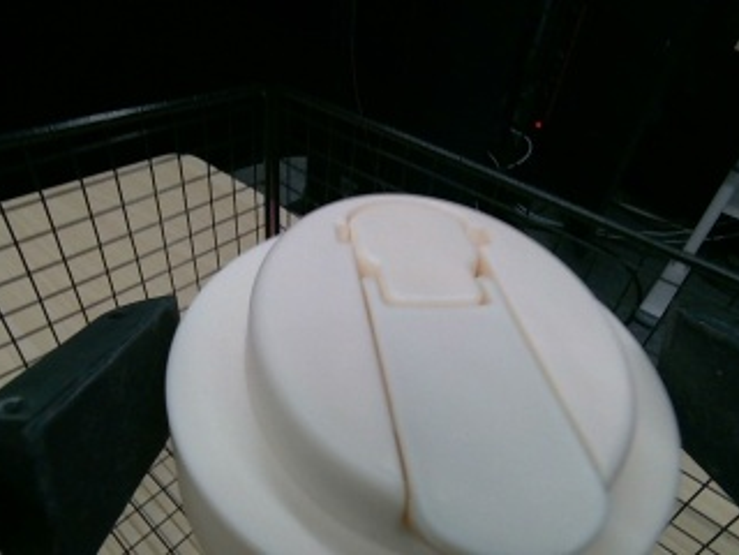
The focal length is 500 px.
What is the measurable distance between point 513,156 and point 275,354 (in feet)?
5.96

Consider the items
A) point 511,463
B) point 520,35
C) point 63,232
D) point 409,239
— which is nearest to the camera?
point 511,463

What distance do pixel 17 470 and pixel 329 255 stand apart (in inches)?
1.85

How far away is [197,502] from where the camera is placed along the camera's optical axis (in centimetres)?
6.1

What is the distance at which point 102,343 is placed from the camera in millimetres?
70

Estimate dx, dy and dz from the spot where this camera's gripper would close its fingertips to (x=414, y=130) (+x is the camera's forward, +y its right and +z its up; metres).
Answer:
(1.441, 0.131, 0.460)

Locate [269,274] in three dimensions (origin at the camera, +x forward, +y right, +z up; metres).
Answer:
(0.073, -0.015, 0.001)

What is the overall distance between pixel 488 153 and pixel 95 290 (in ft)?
4.35

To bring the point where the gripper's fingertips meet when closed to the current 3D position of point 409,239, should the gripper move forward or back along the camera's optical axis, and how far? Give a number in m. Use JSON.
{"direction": "back", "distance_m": 0.032}

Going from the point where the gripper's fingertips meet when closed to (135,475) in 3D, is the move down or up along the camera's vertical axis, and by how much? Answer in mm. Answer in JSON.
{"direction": "down", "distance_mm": 23}

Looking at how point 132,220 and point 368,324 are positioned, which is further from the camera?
point 132,220

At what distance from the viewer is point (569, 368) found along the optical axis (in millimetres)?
66

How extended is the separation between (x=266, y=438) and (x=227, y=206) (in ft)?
1.34

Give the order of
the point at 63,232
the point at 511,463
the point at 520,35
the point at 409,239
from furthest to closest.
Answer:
the point at 520,35, the point at 63,232, the point at 409,239, the point at 511,463

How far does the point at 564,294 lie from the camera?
7.7 cm

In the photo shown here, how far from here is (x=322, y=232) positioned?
8.1 centimetres

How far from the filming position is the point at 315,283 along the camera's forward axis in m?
0.07

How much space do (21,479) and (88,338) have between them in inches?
0.82

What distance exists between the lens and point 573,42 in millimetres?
1567

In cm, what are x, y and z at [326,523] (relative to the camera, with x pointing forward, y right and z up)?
(5.5, -0.5, -2.7)

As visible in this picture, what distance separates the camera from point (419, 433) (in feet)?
0.18

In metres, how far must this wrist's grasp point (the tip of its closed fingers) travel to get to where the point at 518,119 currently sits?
1.75

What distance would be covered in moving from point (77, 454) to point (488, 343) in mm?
54

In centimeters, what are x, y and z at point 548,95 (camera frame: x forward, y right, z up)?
(169.3, 60.5, 61.3)

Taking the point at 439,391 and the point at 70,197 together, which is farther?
the point at 70,197

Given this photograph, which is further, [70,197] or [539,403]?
[70,197]

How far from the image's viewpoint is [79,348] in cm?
6.9
